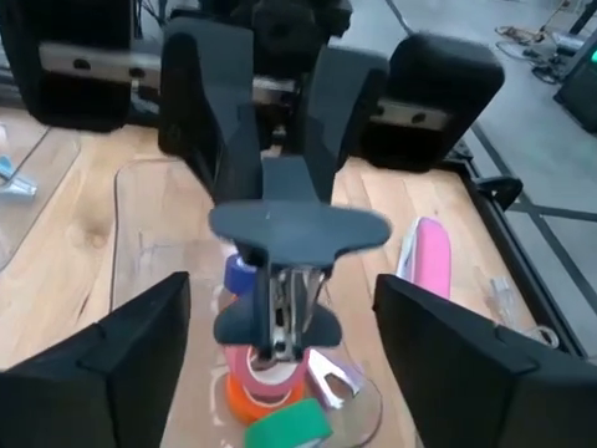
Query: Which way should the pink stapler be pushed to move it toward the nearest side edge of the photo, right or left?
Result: Right
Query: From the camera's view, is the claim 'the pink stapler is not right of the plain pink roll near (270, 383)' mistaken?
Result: Yes
